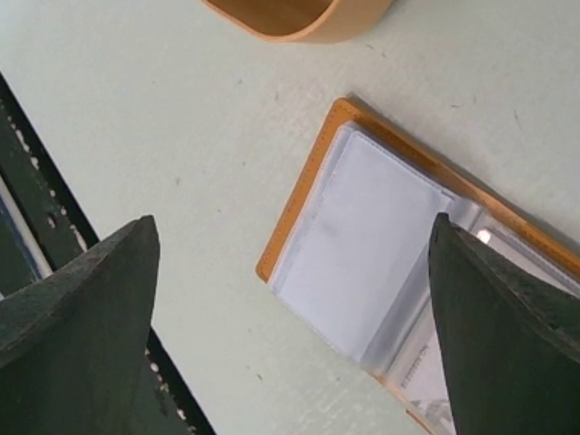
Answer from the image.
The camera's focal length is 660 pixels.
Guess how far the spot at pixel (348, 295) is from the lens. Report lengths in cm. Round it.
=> Close to 30 centimetres.
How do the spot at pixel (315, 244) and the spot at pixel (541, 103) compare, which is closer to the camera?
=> The spot at pixel (541, 103), by the look of it.
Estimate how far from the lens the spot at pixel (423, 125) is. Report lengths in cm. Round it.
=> About 28 centimetres from the camera.
